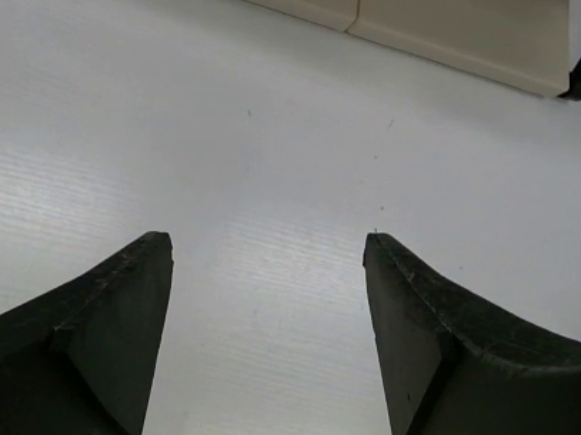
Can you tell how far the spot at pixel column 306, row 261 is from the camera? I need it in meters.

It's about 0.439m away.

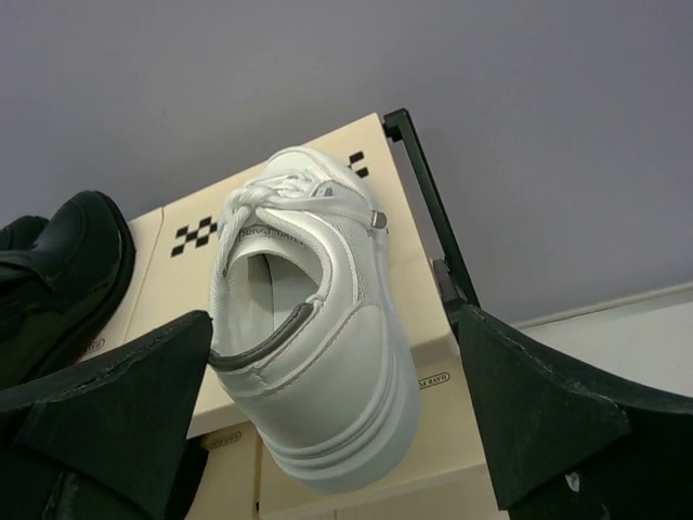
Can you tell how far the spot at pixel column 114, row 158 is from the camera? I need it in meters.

It's about 0.461m away.

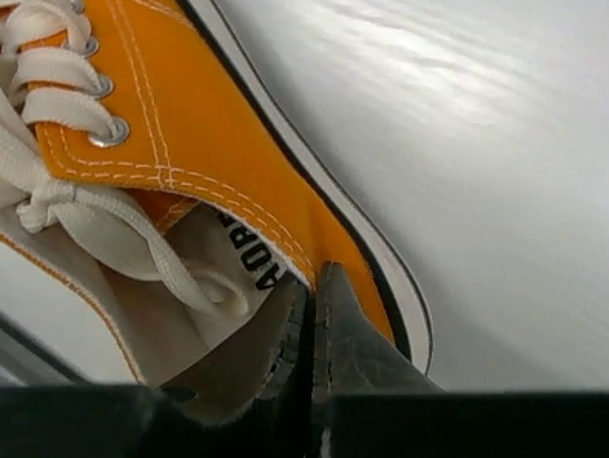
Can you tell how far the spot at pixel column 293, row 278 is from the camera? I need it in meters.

It's about 0.134m away.

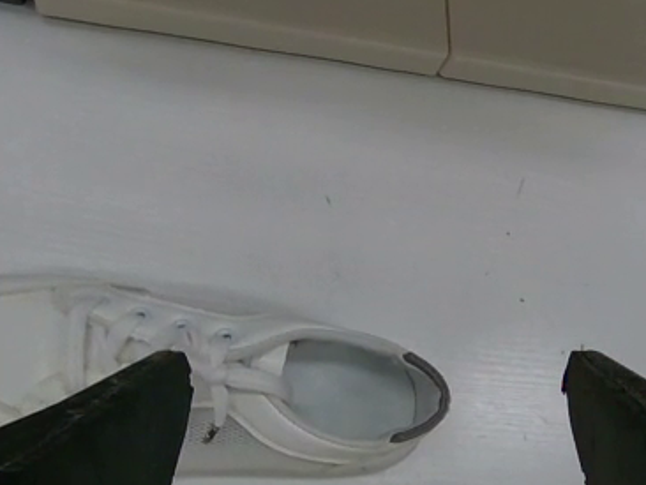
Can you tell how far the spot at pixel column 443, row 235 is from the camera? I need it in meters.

It's about 0.415m away.

